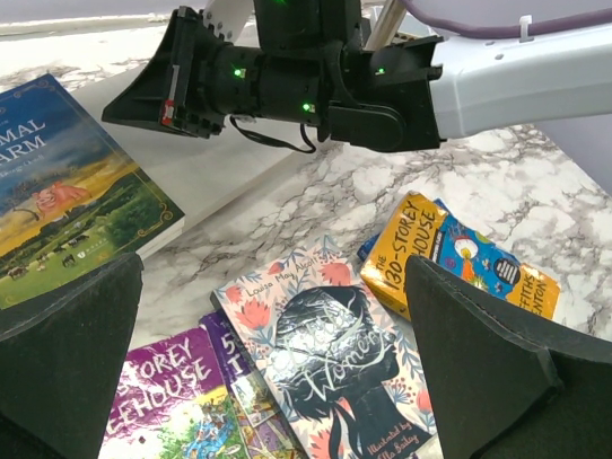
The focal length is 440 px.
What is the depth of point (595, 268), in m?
0.597
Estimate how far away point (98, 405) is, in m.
0.116
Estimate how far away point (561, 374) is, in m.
0.064
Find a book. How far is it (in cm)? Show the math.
Location: (340, 370)
Edge pixels: (278, 402), (399, 332)
Size in the image = √((399 - 278)² + (402 - 332)²) = 140 px
True size ≈ 12.5 cm
Depth = focal length × true size / size in the image = 440 × 12.5 / 140 = 39.3 cm
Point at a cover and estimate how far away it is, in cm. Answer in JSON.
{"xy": [172, 423], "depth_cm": 33.6}
